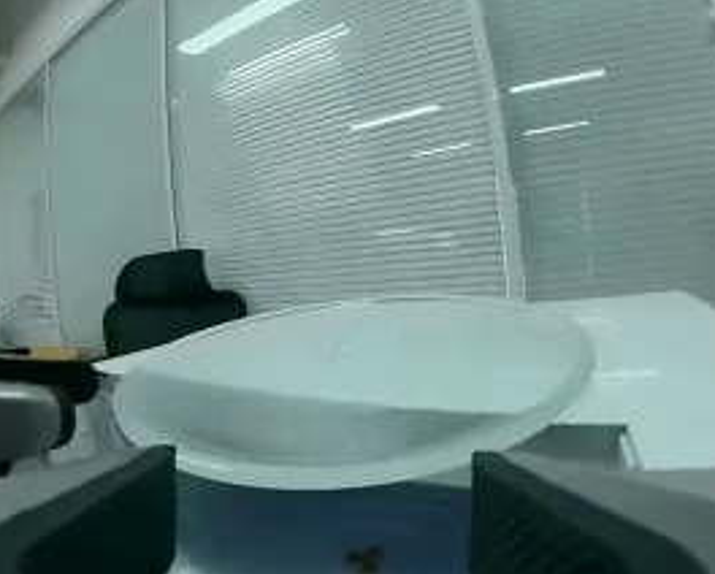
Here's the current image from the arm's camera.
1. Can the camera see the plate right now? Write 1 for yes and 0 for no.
1
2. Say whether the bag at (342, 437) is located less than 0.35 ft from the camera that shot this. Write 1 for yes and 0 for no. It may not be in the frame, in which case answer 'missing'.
missing
